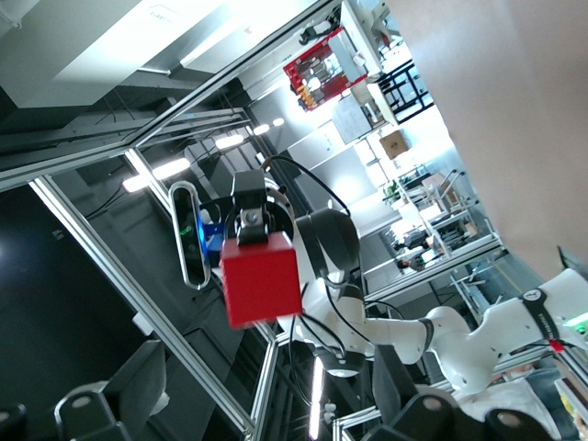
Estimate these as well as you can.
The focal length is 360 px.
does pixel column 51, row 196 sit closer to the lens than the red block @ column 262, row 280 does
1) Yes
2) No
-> 2
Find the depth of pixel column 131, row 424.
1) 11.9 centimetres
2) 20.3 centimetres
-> 1
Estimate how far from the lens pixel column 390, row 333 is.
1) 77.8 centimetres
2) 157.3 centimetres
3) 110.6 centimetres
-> 1
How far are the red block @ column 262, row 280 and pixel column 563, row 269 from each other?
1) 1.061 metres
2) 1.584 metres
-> 1
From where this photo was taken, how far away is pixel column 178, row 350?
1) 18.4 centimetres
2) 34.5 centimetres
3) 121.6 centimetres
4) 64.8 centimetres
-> 3
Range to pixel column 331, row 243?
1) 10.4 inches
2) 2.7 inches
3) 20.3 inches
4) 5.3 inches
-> 3
